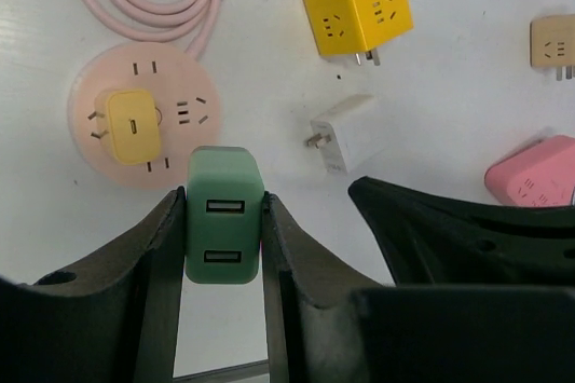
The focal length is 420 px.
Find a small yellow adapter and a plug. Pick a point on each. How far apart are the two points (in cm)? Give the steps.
Small yellow adapter: at (128, 135), depth ~ 23.8 cm
Plug: at (560, 38), depth ~ 48.6 cm
Offset in the image plane ~ 45.1 cm
Depth offset = 48.6 - 23.8 = 24.8 cm
Distance = sqrt(offset in the image plane**2 + depth offset**2) = sqrt(45.1**2 + 24.8**2) = 51.5 cm
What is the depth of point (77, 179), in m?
0.29
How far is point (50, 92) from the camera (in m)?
0.28
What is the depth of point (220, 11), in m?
0.33
